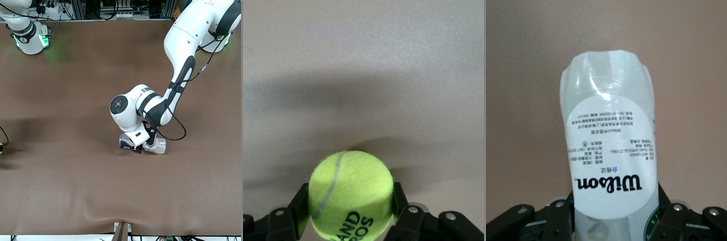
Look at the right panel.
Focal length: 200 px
<question>Work out how the tool tip must move in its own frame to touch the can seen at (610, 146). I need it in m. Format: JSON Positive means right and down and forward.</question>
<answer>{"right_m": -0.003, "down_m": -0.052, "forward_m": -0.043}</answer>
